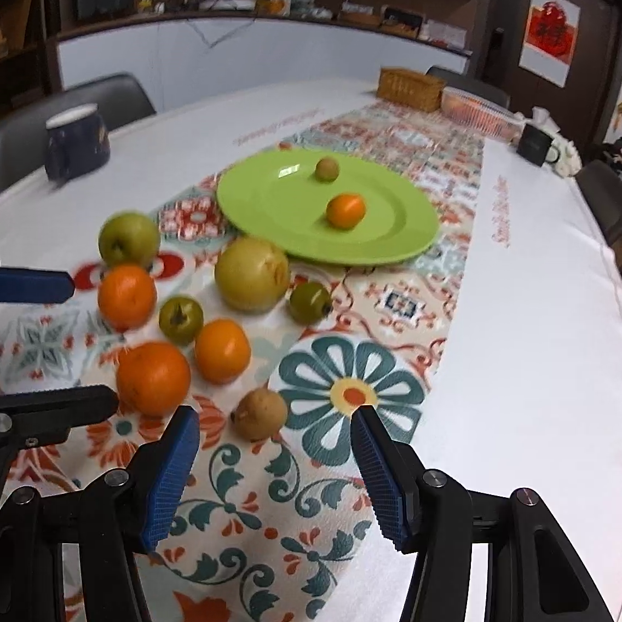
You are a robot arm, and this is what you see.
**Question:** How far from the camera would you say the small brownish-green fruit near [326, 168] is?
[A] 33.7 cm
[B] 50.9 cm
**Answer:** A

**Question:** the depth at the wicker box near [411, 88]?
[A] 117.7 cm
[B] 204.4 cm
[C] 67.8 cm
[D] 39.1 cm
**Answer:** C

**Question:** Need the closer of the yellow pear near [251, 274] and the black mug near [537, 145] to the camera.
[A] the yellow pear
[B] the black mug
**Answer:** A

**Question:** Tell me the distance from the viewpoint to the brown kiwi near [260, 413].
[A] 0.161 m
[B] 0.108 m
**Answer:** A

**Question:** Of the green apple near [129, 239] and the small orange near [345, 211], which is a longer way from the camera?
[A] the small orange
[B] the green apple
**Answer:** A

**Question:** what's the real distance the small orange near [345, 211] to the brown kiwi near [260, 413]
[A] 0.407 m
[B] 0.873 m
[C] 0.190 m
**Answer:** C

